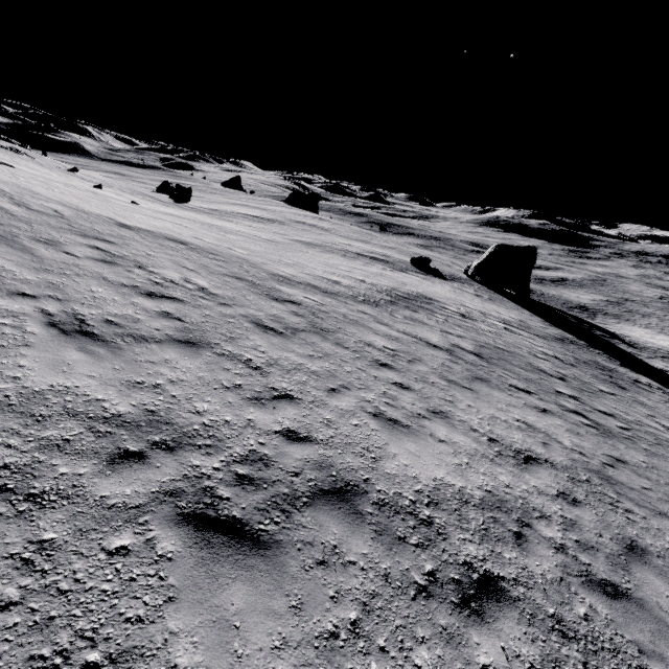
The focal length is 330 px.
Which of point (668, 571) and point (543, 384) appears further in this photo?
point (543, 384)

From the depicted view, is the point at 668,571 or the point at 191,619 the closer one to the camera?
the point at 191,619

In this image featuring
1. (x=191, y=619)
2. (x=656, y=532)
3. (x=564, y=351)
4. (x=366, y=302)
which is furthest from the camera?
(x=564, y=351)

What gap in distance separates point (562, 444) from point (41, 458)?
434 inches

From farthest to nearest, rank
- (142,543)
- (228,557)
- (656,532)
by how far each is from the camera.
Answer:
(656,532)
(228,557)
(142,543)

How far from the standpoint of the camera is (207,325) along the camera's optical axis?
775 cm

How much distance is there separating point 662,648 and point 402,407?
5.09 metres

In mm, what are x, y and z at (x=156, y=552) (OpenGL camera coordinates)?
(-1739, -2126, -3264)

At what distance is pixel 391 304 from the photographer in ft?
57.5

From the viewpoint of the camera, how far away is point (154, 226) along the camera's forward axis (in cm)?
1562

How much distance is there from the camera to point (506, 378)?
12.5m

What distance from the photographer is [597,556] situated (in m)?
5.71

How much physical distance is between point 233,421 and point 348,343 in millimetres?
5417

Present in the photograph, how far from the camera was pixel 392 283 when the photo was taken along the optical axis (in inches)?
946

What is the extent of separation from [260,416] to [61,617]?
3.29 m

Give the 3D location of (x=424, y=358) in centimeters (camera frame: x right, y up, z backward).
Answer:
(309, -80, -1144)

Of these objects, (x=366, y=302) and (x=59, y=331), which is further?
(x=366, y=302)

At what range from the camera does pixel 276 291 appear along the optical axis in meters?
12.4

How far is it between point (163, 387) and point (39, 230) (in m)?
7.26

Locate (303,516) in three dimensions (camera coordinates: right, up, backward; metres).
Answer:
(-0.40, -2.35, -4.31)

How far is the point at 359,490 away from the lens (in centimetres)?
504

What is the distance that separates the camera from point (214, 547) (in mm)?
3531

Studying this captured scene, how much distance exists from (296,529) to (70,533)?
2.29 metres
